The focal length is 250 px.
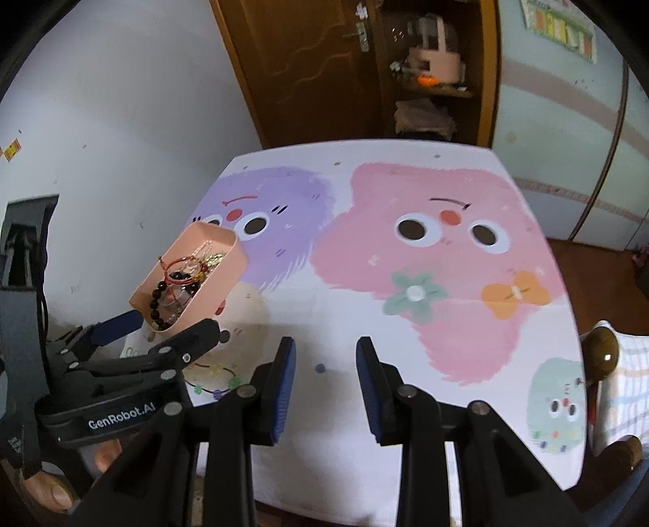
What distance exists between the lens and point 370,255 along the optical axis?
31.6 cm

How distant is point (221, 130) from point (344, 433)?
57.25 inches

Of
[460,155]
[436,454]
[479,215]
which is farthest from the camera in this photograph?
[460,155]

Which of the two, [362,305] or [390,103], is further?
[390,103]

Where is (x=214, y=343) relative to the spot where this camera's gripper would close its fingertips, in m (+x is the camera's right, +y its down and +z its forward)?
(-0.069, 0.003, 0.009)

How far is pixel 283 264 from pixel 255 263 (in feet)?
0.15

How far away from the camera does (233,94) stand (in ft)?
3.69

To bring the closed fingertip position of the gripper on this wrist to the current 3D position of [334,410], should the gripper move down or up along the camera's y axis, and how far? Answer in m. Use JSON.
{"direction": "down", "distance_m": 0.091}

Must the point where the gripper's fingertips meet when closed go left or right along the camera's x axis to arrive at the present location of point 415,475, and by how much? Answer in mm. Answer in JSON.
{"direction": "right", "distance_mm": 20}

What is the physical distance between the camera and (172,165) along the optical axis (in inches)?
33.30

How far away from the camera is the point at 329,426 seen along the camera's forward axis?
208 mm

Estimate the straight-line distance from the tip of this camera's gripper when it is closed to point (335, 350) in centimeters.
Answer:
13.0

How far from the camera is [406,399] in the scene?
0.07 meters

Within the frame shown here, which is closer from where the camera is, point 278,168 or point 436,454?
point 436,454

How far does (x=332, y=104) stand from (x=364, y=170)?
1.20 meters

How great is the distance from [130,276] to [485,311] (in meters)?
1.01

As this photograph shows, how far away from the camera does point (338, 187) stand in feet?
1.36

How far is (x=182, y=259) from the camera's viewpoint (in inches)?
12.97

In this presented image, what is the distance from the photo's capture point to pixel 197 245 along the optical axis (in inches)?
15.05

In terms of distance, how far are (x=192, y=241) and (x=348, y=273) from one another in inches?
10.49

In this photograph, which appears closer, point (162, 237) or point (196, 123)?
point (162, 237)

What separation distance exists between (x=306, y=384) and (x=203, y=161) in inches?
47.43

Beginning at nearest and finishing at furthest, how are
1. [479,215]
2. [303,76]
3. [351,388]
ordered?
[351,388], [479,215], [303,76]

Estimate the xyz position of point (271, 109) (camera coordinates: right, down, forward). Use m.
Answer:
(-0.350, -1.117, 1.326)

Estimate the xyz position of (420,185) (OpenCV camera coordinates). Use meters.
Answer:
(0.164, -0.161, 0.384)

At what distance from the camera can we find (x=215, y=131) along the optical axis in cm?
107.0

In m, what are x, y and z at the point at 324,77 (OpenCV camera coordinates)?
(-0.006, -1.188, 1.106)
